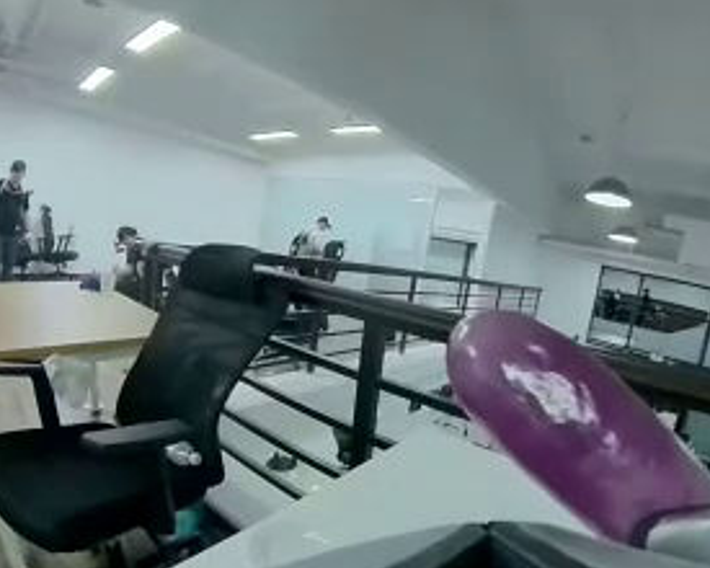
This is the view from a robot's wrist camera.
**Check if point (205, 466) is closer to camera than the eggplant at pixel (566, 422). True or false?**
False

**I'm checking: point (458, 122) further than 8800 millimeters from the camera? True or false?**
False

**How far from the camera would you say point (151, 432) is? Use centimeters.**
~81.6 centimeters

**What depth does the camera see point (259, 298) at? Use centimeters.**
~127.4 centimeters

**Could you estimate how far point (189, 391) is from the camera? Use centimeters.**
~119.0 centimeters

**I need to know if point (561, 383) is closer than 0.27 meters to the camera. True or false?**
True

